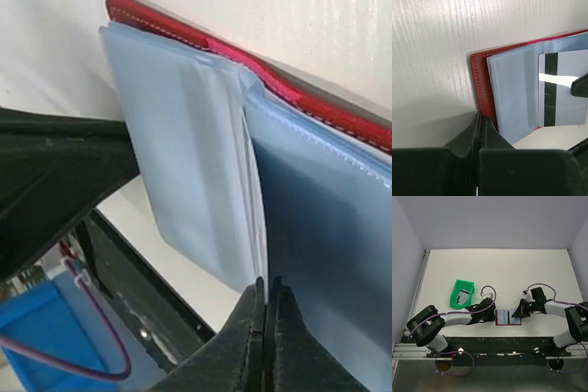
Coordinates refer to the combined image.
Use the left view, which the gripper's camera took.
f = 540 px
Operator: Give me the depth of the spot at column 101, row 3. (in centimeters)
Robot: The camera is 21.2 cm from the spot at column 101, row 3.
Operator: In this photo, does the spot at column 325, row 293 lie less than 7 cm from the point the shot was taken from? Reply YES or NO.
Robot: NO.
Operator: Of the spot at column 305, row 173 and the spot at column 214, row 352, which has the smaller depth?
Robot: Looks like the spot at column 214, row 352.
